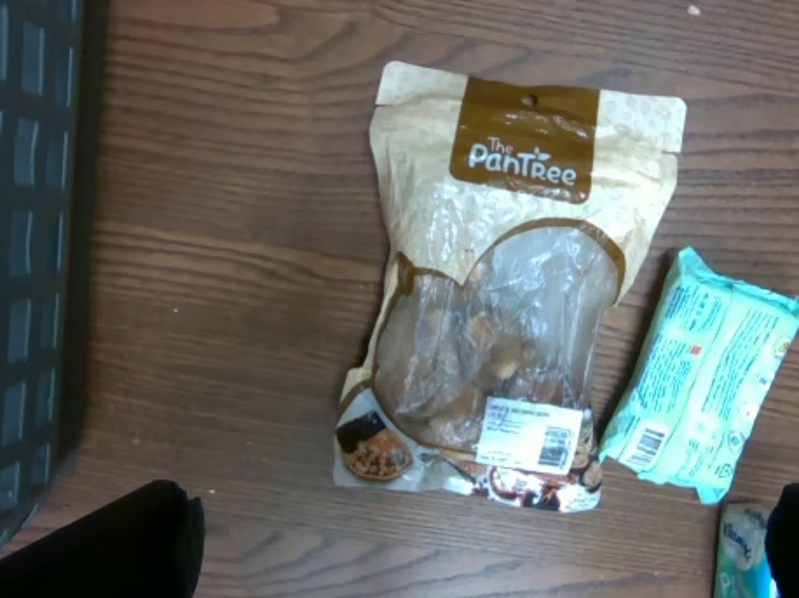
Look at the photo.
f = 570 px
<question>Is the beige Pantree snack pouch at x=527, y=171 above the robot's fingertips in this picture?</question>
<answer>Yes.</answer>
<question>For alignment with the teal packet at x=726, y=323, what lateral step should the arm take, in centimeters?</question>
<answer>13.4 cm to the right.</answer>
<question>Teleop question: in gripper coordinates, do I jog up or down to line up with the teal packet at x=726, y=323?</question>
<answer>Down.</answer>
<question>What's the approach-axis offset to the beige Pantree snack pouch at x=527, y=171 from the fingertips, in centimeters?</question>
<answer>Approximately 21.2 cm.</answer>
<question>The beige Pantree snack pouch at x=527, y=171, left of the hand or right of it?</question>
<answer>Right.</answer>
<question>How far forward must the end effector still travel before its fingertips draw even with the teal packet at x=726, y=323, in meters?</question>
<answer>Approximately 0.190 m.</answer>
